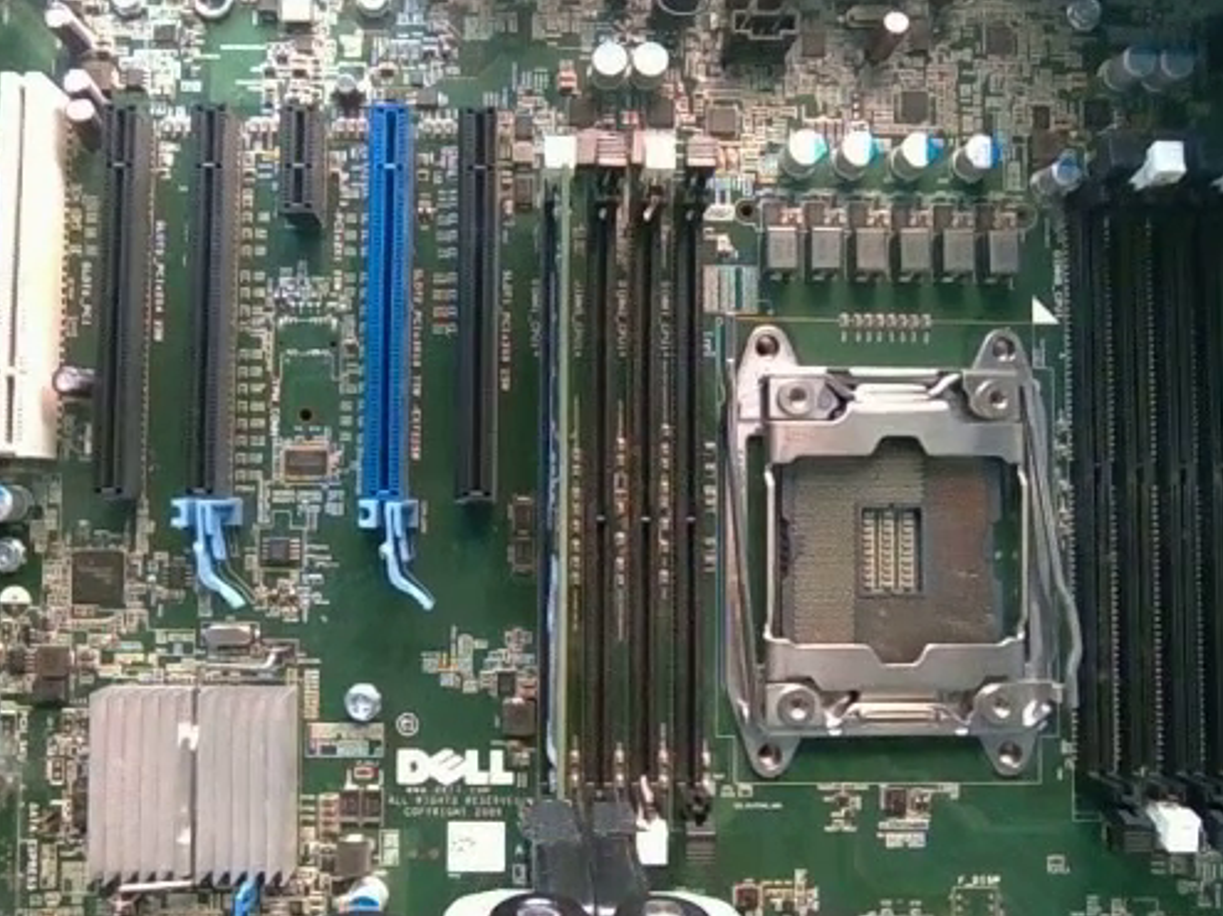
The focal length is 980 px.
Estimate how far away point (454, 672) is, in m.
0.225
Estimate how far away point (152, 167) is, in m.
0.229
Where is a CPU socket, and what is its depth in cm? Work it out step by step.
Pixel: (897, 600)
Opposite edges: (897, 371), (901, 735)
Span in the image = √((901 - 897)² + (735 - 371)²) = 364 px
Physical span ≈ 8.3 cm
Depth = focal length × physical span / span in the image = 980 × 8.3 / 364 = 22.3 cm
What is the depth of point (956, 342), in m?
0.231
